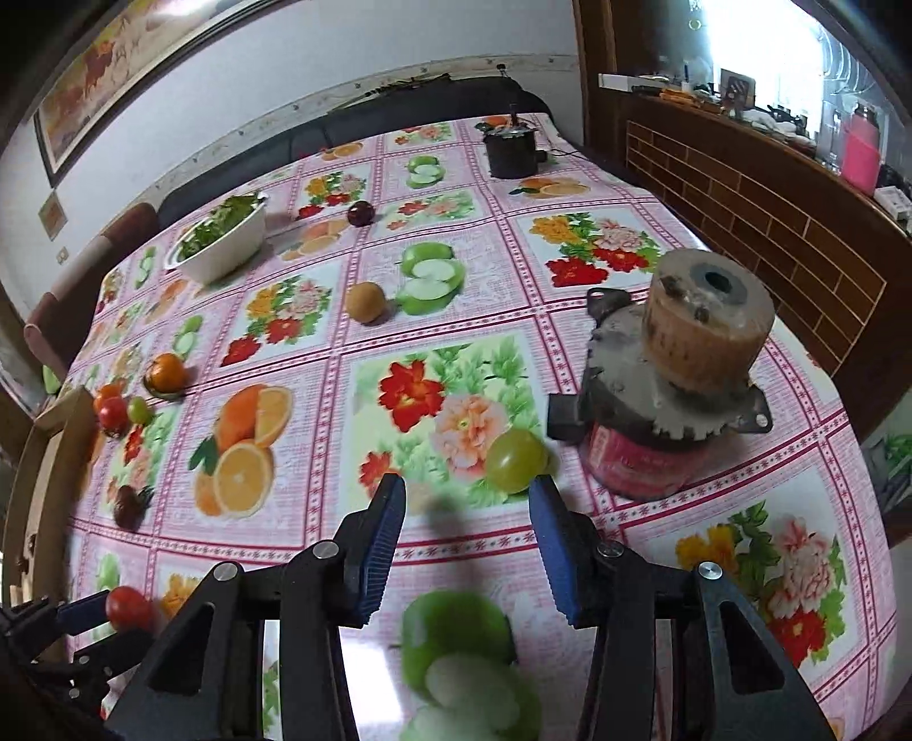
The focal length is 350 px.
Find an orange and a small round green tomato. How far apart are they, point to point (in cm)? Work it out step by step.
Orange: pixel (242, 479), depth ≈ 15.6 cm
Small round green tomato: pixel (517, 456), depth ≈ 12.7 cm
Difference in the image plane ≈ 14.0 cm
Depth difference = 15.6 − 12.7 = 2.9 cm
Straight-line distance = √(difference in the image plane² + depth difference²) = √(14.0² + 2.9²) = 14.3 cm
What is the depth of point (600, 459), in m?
0.116
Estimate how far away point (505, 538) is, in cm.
12.4
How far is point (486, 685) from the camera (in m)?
0.088
